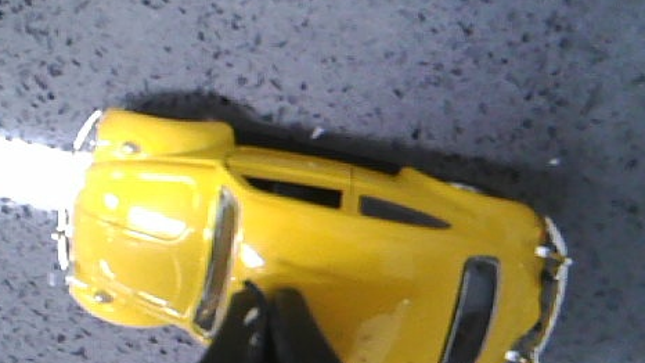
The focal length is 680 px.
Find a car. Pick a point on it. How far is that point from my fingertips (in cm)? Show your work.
Where the fingertips would meet: pixel (277, 342), depth ≈ 11.7 cm
Car: pixel (429, 280), depth ≈ 12.9 cm
Forward = object depth - fingertip depth = 12.9 - 11.7 = 1.2 cm
Right of the fingertips ≈ 2.9 cm
Down from the fingertips ≈ -0.9 cm
Total distance = sqrt(forward^2 + right^2 + down^2) = sqrt(1.2^2 + 2.9^2 + (-0.9)^2) = 3.3 cm
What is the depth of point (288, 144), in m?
0.17
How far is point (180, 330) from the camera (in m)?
0.17
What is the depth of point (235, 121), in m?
0.17
